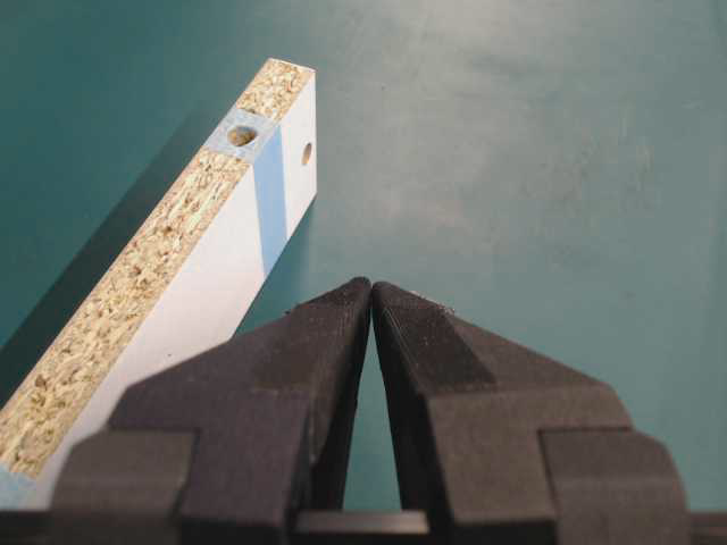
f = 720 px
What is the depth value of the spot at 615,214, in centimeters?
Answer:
24.8 centimeters
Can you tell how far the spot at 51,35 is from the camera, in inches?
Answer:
11.7 inches
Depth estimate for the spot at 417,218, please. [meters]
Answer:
0.243 meters
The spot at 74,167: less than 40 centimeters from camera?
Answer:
Yes
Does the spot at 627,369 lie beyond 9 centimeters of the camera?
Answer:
Yes
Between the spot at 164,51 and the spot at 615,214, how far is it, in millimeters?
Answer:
186 millimeters
